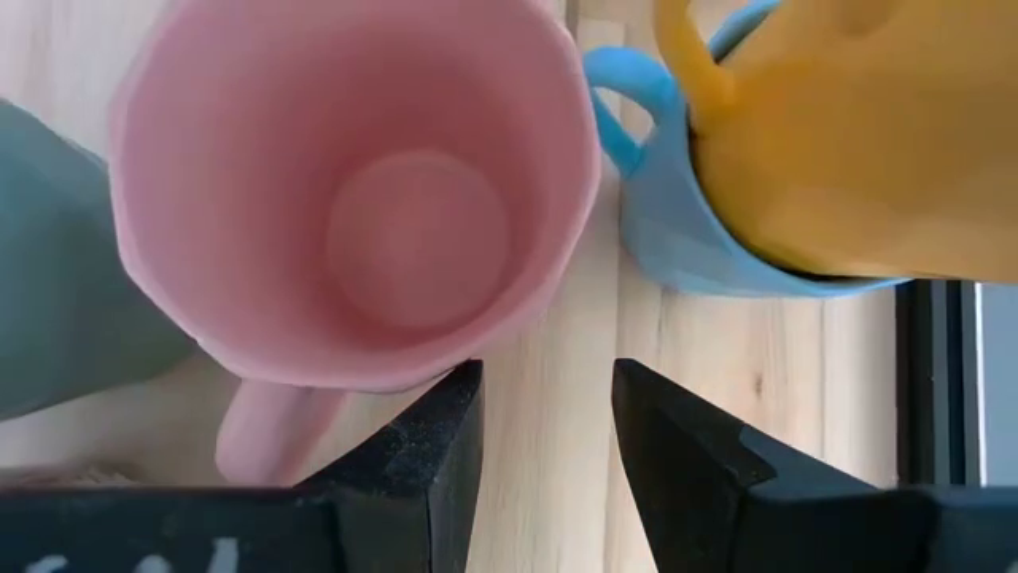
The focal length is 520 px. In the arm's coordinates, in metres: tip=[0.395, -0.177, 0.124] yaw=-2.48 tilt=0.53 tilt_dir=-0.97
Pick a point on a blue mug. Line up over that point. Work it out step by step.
Blue mug: pixel (684, 247)
Spot straight below the gripper: (518, 375)
Gap right in the image: about 0.050 m
Gap up in the image: about 0.041 m
Image right, in the arm's axes = (cos(yaw), sin(yaw)) = (cos(-2.48), sin(-2.48)) = (-0.789, -0.614)
Image up, in the arm's axes = (-sin(yaw), cos(yaw)) = (0.614, -0.789)
Move = gap right * image right + gap up * image up = 0.050 * (-0.789, -0.614) + 0.041 * (0.614, -0.789) = (-0.014, -0.063) m
Goal = tip + move = (0.395, -0.177) + (-0.014, -0.063) = (0.381, -0.240) m
Distance to move = sqrt((-0.014)^2 + (-0.063)^2) = 0.065 m
Lined up to begin with (within 0.02 m)? 0.065 >= 0.02, so no
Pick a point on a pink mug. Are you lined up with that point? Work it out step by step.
Pink mug: pixel (411, 214)
Spot straight below the gripper: (518, 375)
Gap right in the image: about -0.042 m
Gap up in the image: about 0.057 m
Image right, in the arm's axes = (cos(yaw), sin(yaw)) = (cos(-2.48), sin(-2.48)) = (-0.789, -0.614)
Image up, in the arm's axes = (-sin(yaw), cos(yaw)) = (0.614, -0.789)
Move = gap right * image right + gap up * image up = -0.042 * (-0.789, -0.614) + 0.057 * (0.614, -0.789) = (0.068, -0.019) m
Goal = tip + move = (0.395, -0.177) + (0.068, -0.019) = (0.463, -0.196) m
Distance to move = sqrt(0.068^2 + (-0.019)^2) = 0.071 m
Lined up (within 0.02 m)? 0.071 >= 0.02, so no
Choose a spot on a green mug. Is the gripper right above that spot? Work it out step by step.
Green mug: pixel (89, 339)
Spot straight below the gripper: (518, 375)
Gap right in the image: about -0.113 m
Gap up in the image: about 0.008 m
Image right, in the arm's axes = (cos(yaw), sin(yaw)) = (cos(-2.48), sin(-2.48)) = (-0.789, -0.614)
Image up, in the arm's axes = (-sin(yaw), cos(yaw)) = (0.614, -0.789)
Move = gap right * image right + gap up * image up = -0.113 * (-0.789, -0.614) + 0.008 * (0.614, -0.789) = (0.094, 0.063) m
Goal = tip + move = (0.395, -0.177) + (0.094, 0.063) = (0.489, -0.114) m
Distance to move = sqrt(0.094^2 + 0.063^2) = 0.113 m
Lined up (within 0.02 m)? 0.113 >= 0.02, so no
